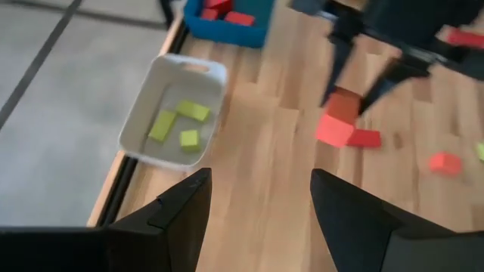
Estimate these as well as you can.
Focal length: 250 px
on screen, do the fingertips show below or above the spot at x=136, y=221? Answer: Above
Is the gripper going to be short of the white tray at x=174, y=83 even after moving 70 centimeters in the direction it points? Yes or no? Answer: No
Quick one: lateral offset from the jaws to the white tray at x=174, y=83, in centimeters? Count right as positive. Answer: -15.5
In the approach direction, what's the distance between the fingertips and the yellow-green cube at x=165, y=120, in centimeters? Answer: 35.1
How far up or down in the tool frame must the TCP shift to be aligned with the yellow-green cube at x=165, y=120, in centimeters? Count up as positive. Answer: -7.1
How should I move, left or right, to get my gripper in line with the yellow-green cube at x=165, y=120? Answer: left
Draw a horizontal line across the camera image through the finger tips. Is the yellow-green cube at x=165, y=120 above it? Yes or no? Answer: Yes
